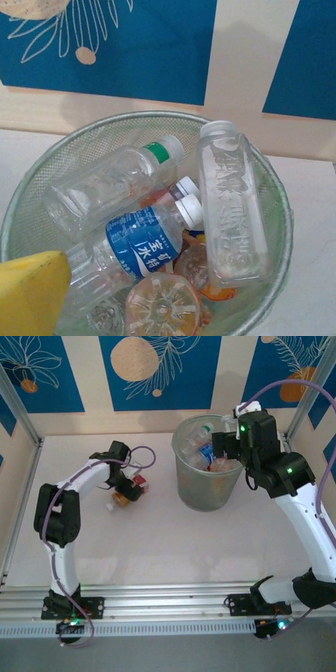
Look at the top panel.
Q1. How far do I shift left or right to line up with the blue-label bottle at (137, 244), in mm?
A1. 60 mm left.

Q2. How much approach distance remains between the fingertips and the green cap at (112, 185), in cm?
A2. 16.9 cm.

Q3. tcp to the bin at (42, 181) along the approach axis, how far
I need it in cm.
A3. 17.3 cm.

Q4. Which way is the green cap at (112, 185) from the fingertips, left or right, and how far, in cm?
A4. 9.3 cm left.

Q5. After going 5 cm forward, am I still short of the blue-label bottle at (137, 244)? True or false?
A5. True.

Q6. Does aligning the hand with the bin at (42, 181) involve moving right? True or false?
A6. False.

